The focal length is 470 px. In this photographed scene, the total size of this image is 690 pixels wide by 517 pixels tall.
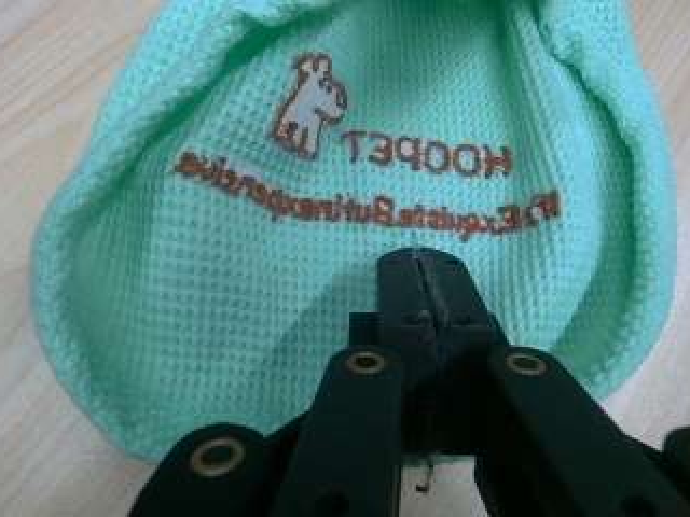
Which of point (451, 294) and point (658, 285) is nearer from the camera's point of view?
point (451, 294)

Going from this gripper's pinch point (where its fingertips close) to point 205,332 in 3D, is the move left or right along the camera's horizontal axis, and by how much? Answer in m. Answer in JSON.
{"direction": "left", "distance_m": 0.043}

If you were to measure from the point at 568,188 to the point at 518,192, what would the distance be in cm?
1.2

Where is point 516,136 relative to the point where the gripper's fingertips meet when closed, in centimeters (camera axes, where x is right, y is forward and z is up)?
(2.9, 1.0, 4.0)

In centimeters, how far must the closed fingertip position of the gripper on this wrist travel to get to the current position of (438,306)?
3.4

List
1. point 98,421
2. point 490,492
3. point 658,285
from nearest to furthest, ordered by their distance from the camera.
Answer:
point 490,492 → point 98,421 → point 658,285

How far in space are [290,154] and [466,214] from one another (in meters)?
0.048

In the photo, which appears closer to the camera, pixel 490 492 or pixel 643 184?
pixel 490 492

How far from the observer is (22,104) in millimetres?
125

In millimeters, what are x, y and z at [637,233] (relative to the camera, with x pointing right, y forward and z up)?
(76, 116, 6)

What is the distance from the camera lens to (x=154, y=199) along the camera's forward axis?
92 millimetres

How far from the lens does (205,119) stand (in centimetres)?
9.5

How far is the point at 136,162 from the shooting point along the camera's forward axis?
93 mm

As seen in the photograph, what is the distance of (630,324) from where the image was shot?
10.9cm

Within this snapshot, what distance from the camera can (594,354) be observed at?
0.355ft

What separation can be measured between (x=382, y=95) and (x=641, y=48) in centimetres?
8.8

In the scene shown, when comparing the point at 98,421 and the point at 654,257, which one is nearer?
the point at 98,421

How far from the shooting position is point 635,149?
11.0 centimetres

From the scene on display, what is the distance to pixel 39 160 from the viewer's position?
12.1 cm

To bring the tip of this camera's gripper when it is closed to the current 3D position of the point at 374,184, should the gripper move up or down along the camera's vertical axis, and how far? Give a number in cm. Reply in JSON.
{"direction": "up", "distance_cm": 2.4}

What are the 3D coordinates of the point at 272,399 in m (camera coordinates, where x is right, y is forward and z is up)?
(-0.014, 0.090, -0.027)

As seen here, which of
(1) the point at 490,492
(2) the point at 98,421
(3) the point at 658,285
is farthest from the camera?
(3) the point at 658,285

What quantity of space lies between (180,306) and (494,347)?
0.058 m

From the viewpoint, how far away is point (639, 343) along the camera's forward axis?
0.110 m

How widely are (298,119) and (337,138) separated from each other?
0.036 feet

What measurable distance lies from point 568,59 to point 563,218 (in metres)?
0.041

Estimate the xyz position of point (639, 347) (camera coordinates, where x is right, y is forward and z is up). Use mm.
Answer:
(72, 109, -22)
